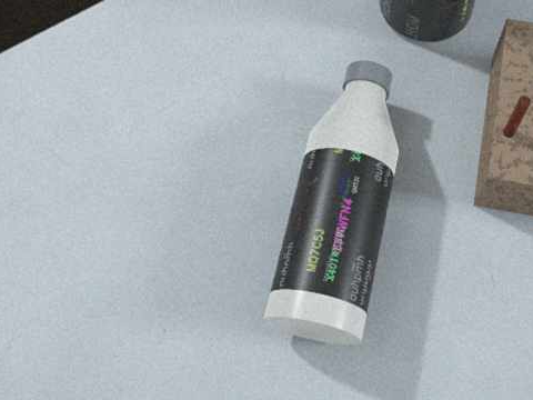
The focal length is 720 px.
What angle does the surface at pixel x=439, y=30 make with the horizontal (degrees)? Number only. 90
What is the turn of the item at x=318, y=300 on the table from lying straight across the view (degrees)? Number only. 76
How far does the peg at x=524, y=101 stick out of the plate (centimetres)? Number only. 3.8
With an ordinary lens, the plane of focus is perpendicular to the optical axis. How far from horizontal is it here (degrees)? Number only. 22
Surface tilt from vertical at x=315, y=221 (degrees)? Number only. 70
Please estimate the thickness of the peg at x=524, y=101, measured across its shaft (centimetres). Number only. 0.7
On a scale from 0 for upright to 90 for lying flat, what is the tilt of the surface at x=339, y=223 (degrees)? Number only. 83
